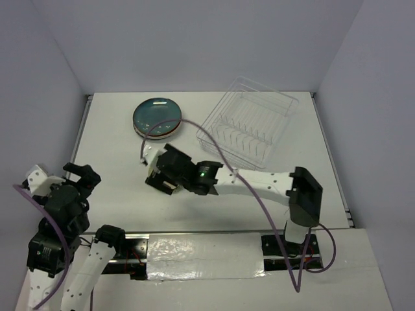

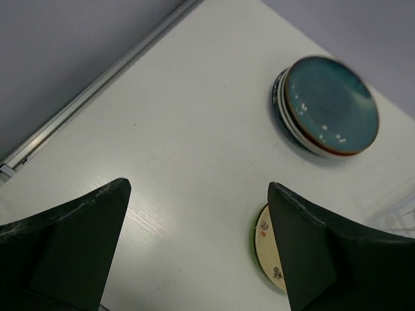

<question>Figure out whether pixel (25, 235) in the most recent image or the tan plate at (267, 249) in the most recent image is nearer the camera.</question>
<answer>pixel (25, 235) in the most recent image</answer>
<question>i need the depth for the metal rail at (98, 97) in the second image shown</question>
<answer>42.0 centimetres</answer>
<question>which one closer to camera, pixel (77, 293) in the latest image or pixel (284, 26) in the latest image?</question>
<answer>pixel (77, 293) in the latest image</answer>
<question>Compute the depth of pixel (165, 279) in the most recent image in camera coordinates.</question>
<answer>36.0 centimetres</answer>
